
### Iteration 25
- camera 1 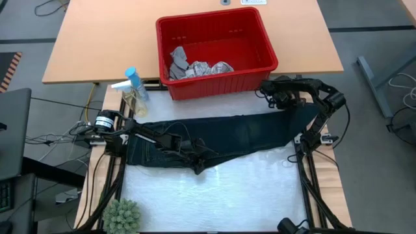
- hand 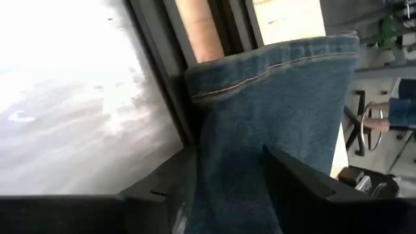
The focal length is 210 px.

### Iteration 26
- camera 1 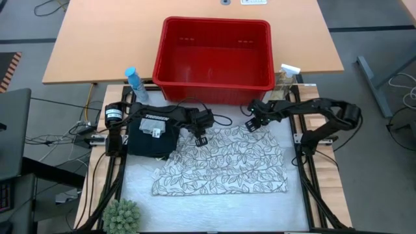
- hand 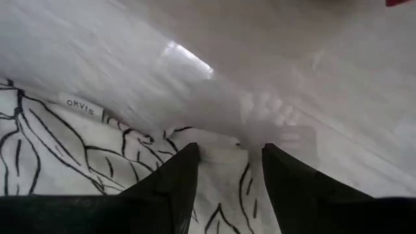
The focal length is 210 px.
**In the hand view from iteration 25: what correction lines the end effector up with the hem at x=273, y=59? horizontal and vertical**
The sideways and vertical offset from the gripper's axis to the hem at x=273, y=59 is 22 mm right and 46 mm up.

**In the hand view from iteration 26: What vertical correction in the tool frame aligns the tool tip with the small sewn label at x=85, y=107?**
Looking through the wrist camera, the vertical separation between the gripper's forward line and the small sewn label at x=85, y=107 is 20 mm up.

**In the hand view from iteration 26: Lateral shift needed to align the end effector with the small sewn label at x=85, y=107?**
The side-to-side move that centers the gripper on the small sewn label at x=85, y=107 is 79 mm left.

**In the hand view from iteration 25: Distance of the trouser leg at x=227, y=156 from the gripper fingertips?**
Distance from the fingertips to the trouser leg at x=227, y=156: 2 mm.

